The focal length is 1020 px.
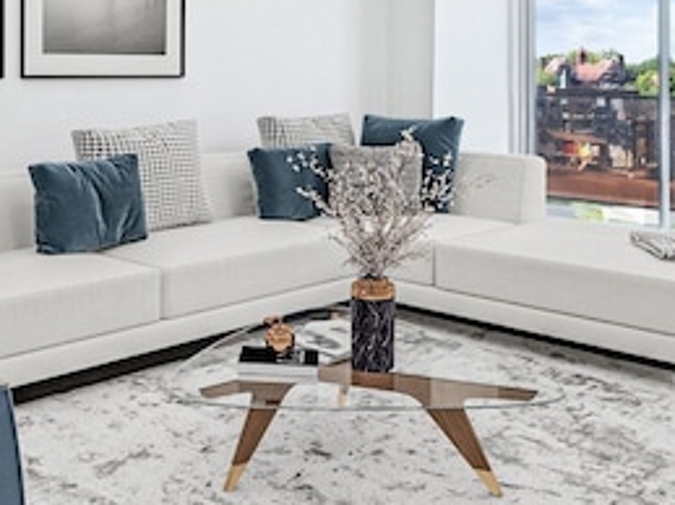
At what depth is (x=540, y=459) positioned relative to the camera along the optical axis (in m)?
3.32

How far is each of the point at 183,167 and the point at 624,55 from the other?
3586mm

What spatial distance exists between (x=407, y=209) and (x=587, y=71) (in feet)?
14.9

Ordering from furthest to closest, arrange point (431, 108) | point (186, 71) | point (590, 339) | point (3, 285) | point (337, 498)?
point (431, 108), point (186, 71), point (590, 339), point (3, 285), point (337, 498)

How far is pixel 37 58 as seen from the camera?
14.9 ft

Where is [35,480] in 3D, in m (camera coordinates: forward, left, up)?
(2.95, 0.89, -0.67)

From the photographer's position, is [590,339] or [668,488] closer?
[668,488]

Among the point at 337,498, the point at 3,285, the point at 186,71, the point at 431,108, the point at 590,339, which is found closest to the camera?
the point at 337,498

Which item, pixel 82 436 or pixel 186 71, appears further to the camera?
pixel 186 71

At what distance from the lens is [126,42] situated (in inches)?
196

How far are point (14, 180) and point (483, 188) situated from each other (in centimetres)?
258

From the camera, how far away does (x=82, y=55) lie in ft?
15.6

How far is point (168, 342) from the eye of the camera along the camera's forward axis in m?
4.06

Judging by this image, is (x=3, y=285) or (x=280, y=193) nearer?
(x=3, y=285)

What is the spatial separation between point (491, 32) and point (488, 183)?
1888mm

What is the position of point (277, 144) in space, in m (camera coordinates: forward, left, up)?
(5.38, 0.32, 0.57)

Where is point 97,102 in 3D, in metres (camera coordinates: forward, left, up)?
(4.89, 1.18, 0.74)

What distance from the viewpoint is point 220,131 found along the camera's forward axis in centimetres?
562

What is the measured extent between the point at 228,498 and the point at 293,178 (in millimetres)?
2444

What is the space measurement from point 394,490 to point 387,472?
128 millimetres

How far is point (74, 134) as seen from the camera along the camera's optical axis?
4468mm

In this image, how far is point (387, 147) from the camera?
5.64 metres

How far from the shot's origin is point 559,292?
174 inches
